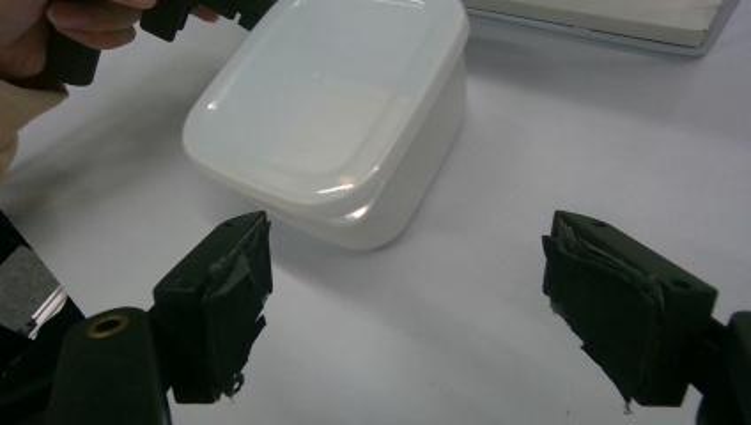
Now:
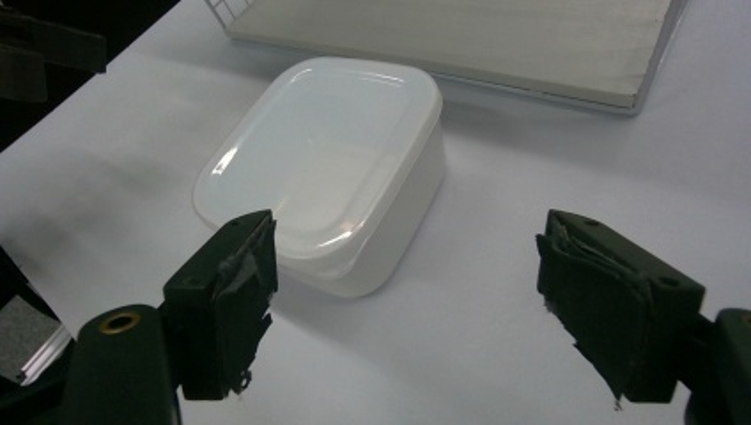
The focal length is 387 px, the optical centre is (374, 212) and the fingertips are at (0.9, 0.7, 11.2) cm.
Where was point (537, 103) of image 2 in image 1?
[581, 42]
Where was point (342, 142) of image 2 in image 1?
[352, 75]
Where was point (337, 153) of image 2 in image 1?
[346, 87]
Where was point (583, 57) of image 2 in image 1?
out of view
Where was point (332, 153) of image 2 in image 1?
[340, 87]
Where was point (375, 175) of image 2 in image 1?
[390, 113]
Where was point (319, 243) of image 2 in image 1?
[325, 188]
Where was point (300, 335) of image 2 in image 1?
[304, 291]
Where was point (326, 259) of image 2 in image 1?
[334, 207]
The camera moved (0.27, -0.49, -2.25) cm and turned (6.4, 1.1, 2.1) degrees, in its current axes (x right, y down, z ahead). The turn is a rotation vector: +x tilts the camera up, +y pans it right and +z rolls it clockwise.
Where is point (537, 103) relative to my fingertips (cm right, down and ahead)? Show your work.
Same point in image 1: (581, 42)
Lens distortion: small
Corrected for the turn = (581, 42) rotated by (-6.4, -1.1, -2.1) degrees = (558, 86)
Parallax in x = 558 − 537 = 21 px
Pixels from centre = 558 − 374 = 184 px
Depth = (focal length × move right − pixels from centre × move ahead) / parallax = (387 × 0.27 − 184 × (-2.25)) / 21 = (104.49 − (-414)) / 21 = 518.49 / 21 = 24.7 cm
Right of the camera = (x − centre x) × depth / focal length = (537 − 374) × 24.7 / 387 = 10.4 cm
Down from the camera = (y − centre y) × depth / focal length = (103 − 212) × 24.7 / 387 = -7.0 cm
From the fingertips = (right, down, depth) − fingertips = (10.4, -7.0, 24.7) − (0.9, 0.7, 11.2) = (9.5, -7.7, 13.5) cm
If I closed now, would that point be between the fingertips? no
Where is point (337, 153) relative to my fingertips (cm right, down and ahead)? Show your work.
Same point in image 1: (346, 87)
Lens distortion: small
Corrected for the turn = (346, 87) rotated by (-6.4, -1.1, -2.1) degrees = (336, 134)
Parallax in y = 134 − 153 = -19 px
Pixels from centre = 134 − 212 = -78 px
Depth = (focal length × move down − pixels from centre × move ahead) / parallax = (387 × (-0.49) − (-78) × (-2.25)) / (-19) = (-189.63 − 175.5) / (-19) = -365.13 / (-19) = 19.2 cm
Right of the camera = (x − centre x) × depth / focal length = (337 − 374) × 19.2 / 387 = -1.8 cm
Down from the camera = (y − centre y) × depth / focal length = (153 − 212) × 19.2 / 387 = -2.9 cm
From the fingertips = (right, down, depth) − fingertips = (-1.8, -2.9, 19.2) − (0.9, 0.7, 11.2) = (-2.7, -3.6, 8.0) cm
If I closed now, would that point be between the fingertips? no
